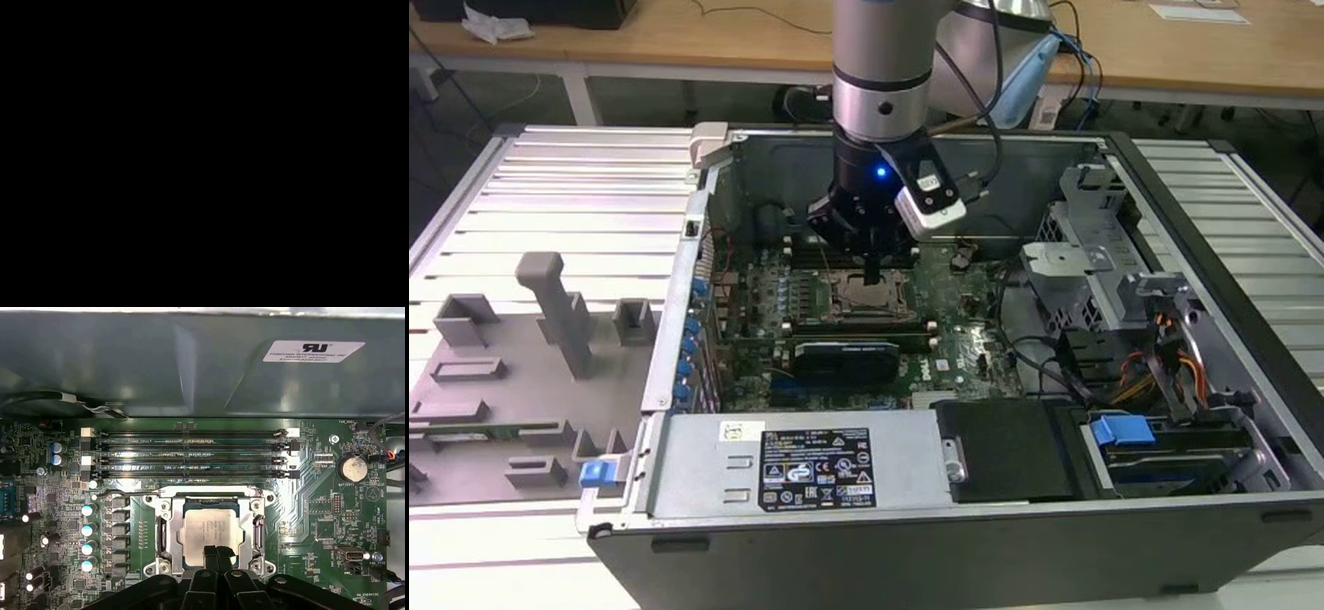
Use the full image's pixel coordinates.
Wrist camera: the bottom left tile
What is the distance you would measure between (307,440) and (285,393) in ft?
0.248

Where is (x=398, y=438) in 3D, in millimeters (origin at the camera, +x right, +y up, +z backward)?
(173, 20, -218)

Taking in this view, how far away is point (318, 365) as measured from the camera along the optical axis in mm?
99

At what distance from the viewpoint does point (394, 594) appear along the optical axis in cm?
18.1

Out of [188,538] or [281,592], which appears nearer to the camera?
[281,592]

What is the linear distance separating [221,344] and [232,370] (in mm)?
24

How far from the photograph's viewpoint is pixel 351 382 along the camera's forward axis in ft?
0.391

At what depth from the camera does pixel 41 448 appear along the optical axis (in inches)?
7.54

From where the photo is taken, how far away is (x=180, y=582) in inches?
4.30

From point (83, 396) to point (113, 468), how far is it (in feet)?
0.192

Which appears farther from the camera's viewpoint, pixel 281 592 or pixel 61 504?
pixel 61 504

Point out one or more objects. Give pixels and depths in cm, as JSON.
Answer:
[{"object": "cpu cover", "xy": [256, 529], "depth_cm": 19.0}]

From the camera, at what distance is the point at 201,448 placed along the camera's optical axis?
0.194 m

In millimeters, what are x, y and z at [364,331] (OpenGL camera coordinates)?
(48, 38, -72)

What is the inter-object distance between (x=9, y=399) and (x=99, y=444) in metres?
0.062

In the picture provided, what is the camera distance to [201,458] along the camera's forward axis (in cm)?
19.4

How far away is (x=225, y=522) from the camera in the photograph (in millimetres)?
188
